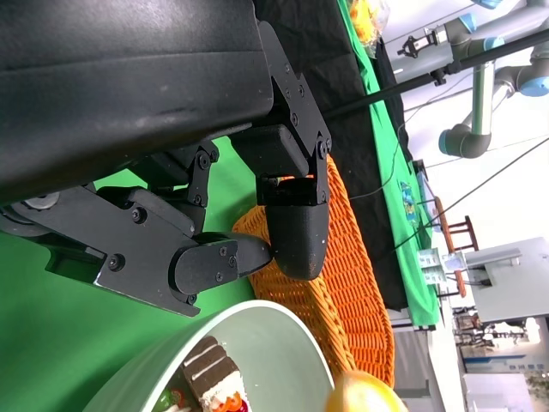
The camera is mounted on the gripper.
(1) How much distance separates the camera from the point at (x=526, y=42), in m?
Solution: About 0.678 meters from the camera.
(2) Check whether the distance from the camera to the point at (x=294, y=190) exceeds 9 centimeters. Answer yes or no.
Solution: yes
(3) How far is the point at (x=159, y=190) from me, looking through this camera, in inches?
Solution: Depth: 5.1 inches.
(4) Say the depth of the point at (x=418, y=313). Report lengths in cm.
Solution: The depth is 98.0 centimeters.
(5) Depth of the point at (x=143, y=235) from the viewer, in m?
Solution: The camera is 0.085 meters from the point at (x=143, y=235).
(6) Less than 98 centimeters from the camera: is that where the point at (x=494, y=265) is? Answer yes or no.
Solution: no
